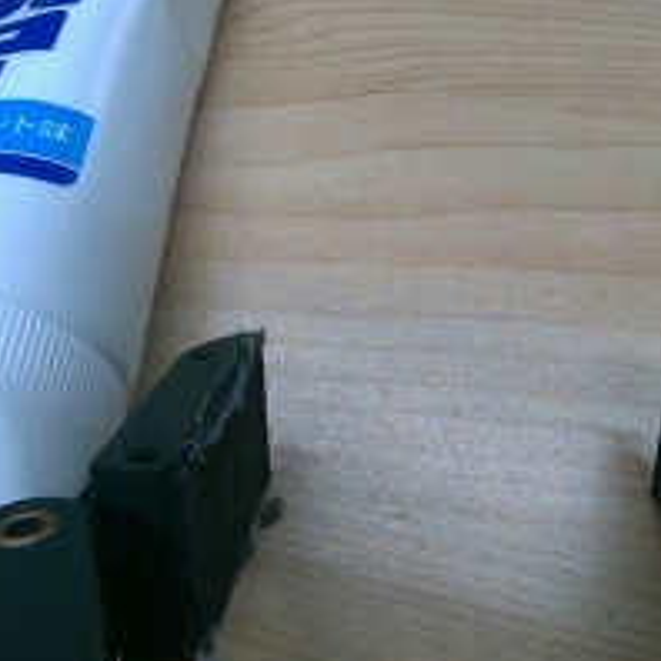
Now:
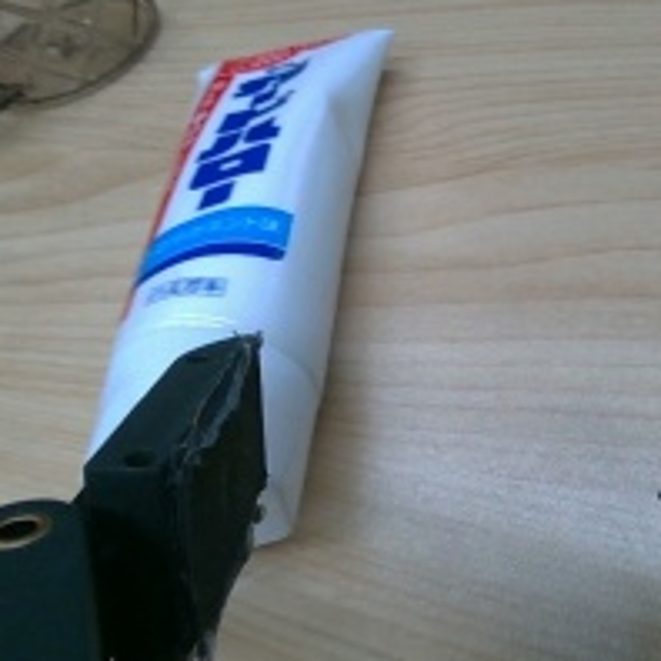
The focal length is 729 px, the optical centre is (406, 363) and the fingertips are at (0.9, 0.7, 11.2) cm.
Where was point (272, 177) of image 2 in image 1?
[65, 61]
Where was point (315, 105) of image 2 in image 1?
out of view
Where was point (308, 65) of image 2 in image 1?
out of view
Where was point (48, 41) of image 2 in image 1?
out of view
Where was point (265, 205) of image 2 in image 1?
[49, 100]
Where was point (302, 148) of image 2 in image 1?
[117, 25]
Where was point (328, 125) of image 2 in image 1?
out of view
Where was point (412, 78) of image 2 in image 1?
out of view
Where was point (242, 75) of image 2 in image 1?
out of view
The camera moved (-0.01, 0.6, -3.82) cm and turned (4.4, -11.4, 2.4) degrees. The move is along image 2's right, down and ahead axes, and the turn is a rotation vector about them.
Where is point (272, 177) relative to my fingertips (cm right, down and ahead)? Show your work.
In image 1: (65, 61)
Lens distortion: small
Corrected for the turn = (65, 61) rotated by (-4.4, 11.4, -2.4) degrees = (225, 153)
Parallax in x = 225 - 272 = -47 px
Pixels from centre = 225 - 406 = -181 px
Depth = (focal length · move right - pixels from centre · move ahead) / parallax = (729 · (-0.01) - (-181) · (-3.82)) / (-47) = (-7.29 - 691.42) / (-47) = -698.71 / (-47) = 14.9 cm
Right of the camera = (x - centre x) · depth / focal length = (272 - 406) · 14.9 / 729 = -2.7 cm
Down from the camera = (y - centre y) · depth / focal length = (177 - 363) · 14.9 / 729 = -3.8 cm
From the fingertips = (right, down, depth) - fingertips = (-2.7, -3.8, 14.9) - (0.9, 0.7, 11.2) = (-3.6, -4.5, 3.7) cm
Between the fingers? no
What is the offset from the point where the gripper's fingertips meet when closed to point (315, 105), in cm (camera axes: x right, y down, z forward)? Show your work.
In image 1: out of view, so can't triangulate
Depth by eye ≈ 17.0 cm
Right of the camera = (x - centre x) · depth / focal length = (315 - 406) · 17.0 / 729 = -2.1 cm
Down from the camera = (y - centre y) · depth / focal length = (105 - 363) · 17.0 / 729 = -6.0 cm
From the fingertips = (right, down, depth) - fingertips = (-2.1, -6.0, 17.0) - (0.9, 0.7, 11.2) = (-3.0, -6.7, 5.8) cm
Between the fingers? no
